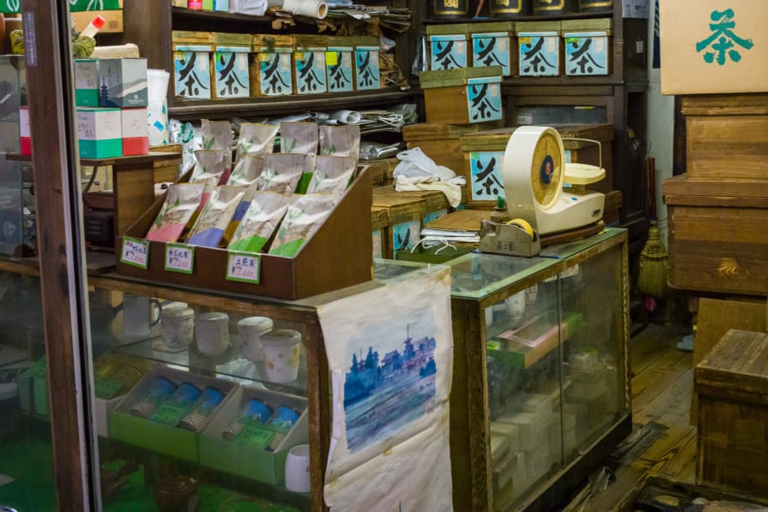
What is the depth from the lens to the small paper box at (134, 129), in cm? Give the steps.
Opposite edges: (134, 108), (136, 155)
True size parallel to the image plane ≈ 13.6 cm
Apparent size = √((136 − 134)² + (155 − 108)²) = 47 px
Focal length ≈ 920 px
Depth = focal length × true size ÷ apparent size = 920 × 13.6 ÷ 47 = 266.2 cm
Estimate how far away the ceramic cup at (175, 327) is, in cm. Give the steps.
Opposite edges: (176, 305), (176, 350)
True size parallel to the image plane ≈ 13.5 cm
Apparent size = 350 − 305 = 45 px
Depth = focal length × true size ÷ apparent size = 920 × 13.5 ÷ 45 = 276.0 cm
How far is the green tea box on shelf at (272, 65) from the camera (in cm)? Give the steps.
Opposite edges: (271, 34), (271, 97)
True size parallel to the image plane ≈ 37.1 cm
Apparent size = 97 − 34 = 63 px
Depth = focal length × true size ÷ apparent size = 920 × 37.1 ÷ 63 = 541.8 cm
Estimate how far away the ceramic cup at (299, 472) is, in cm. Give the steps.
Opposite edges: (299, 444), (299, 493)
True size parallel to the image plane ≈ 13.1 cm
Apparent size = 493 − 444 = 49 px
Depth = focal length × true size ÷ apparent size = 920 × 13.1 ÷ 49 = 246.0 cm
